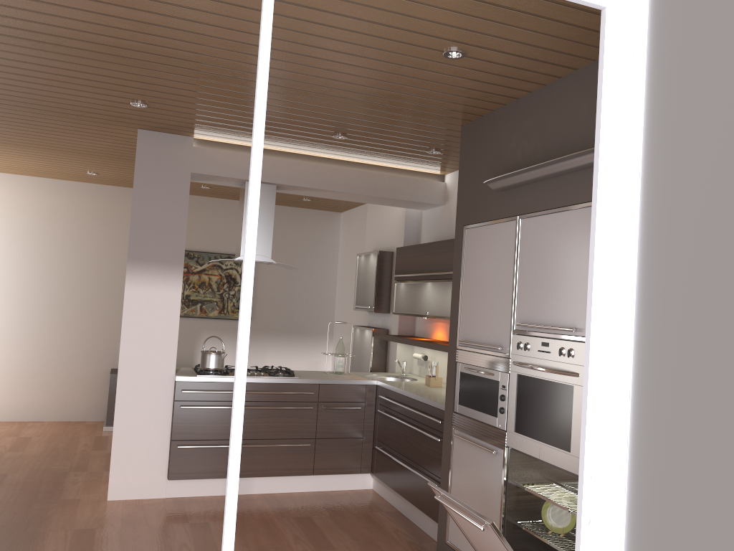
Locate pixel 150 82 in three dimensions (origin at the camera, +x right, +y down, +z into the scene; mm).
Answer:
(-1230, -1099, 3617)

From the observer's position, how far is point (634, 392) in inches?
74.6

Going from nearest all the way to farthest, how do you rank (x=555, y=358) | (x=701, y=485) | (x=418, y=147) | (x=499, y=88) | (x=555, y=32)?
(x=701, y=485), (x=555, y=32), (x=555, y=358), (x=499, y=88), (x=418, y=147)

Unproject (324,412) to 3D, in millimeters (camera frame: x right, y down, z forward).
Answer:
(-339, 1086, 5054)

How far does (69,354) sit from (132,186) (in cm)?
202

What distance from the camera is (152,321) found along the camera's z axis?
15.4 ft

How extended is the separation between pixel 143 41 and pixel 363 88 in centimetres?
115

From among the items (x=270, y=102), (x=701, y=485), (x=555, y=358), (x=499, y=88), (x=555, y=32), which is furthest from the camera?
(x=270, y=102)

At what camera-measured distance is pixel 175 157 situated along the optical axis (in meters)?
4.77

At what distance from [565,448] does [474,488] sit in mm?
892

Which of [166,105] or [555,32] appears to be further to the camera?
[166,105]

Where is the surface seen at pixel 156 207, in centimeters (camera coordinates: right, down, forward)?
(-156, -50, 472)

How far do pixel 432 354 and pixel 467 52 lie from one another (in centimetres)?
315

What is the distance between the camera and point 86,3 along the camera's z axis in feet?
8.74

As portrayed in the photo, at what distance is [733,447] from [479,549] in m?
1.55

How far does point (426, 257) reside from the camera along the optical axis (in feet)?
16.7

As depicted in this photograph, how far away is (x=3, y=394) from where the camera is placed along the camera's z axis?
6.92 meters

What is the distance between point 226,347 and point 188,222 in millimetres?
1580

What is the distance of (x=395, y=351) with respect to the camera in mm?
5944

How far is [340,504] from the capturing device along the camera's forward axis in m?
4.81

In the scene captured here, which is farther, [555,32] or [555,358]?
[555,358]

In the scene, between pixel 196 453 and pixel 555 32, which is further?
pixel 196 453

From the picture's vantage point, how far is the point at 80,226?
722 centimetres
